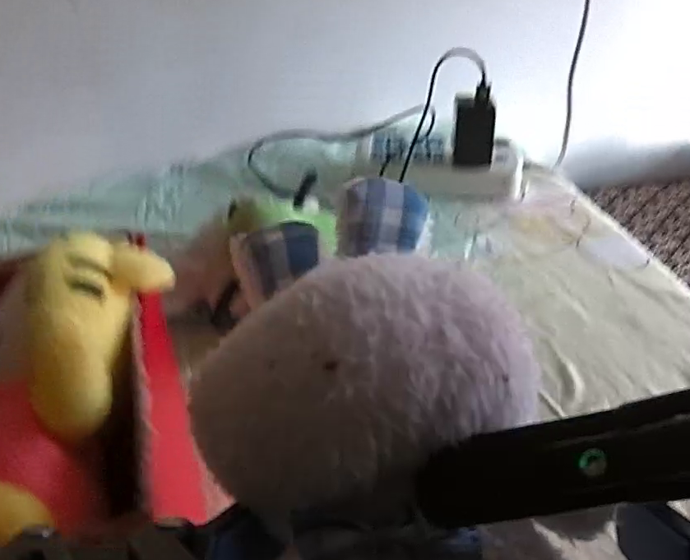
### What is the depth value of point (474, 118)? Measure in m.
Its depth is about 0.544 m.

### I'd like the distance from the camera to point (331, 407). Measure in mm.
It's roughly 105 mm from the lens.

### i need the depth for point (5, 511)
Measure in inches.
I'd say 6.8 in.

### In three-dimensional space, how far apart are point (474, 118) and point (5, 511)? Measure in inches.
Just about 19.4 in.

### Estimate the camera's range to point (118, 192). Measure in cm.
It's roughly 65.4 cm from the lens.

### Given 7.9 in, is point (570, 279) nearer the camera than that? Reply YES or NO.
NO

